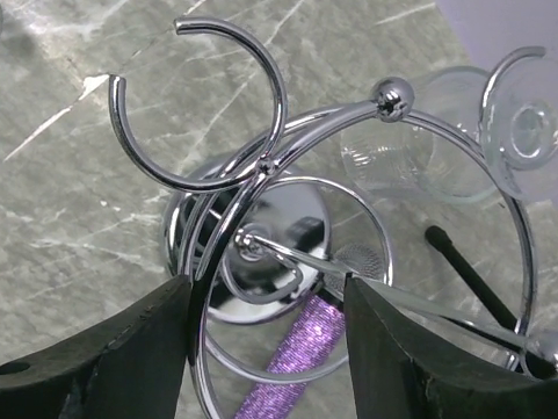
From the camera's viewpoint, the closer of pixel (187, 59) and pixel (349, 388) is pixel (187, 59).
Pixel (285, 188) lies at roughly 38cm from the camera.
Pixel (12, 23) is at a depth of 33cm.
A straight line from pixel (349, 388) to pixel (285, 188) would be 21cm long.
From the viewpoint of this photo, pixel (214, 94) is 38cm away.
